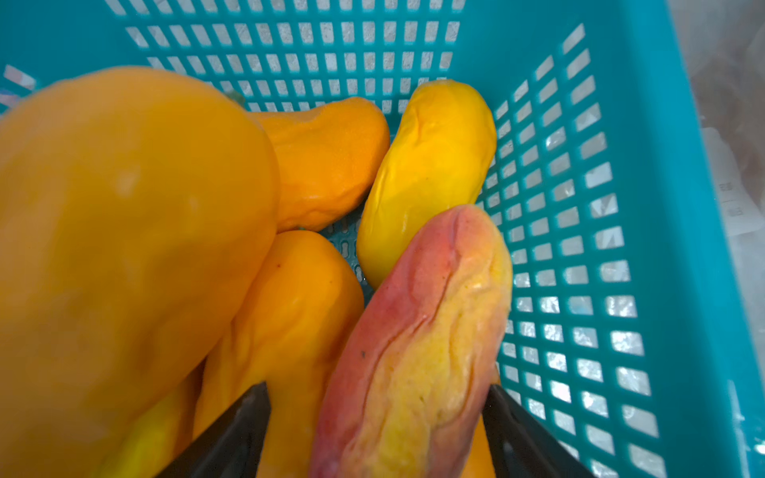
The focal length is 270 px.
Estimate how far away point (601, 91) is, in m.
0.094
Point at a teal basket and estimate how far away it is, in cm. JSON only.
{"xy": [625, 359], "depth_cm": 8.7}
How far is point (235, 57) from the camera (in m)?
0.145
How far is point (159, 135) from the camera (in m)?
0.063
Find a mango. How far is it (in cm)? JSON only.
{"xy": [415, 371], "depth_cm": 7.1}
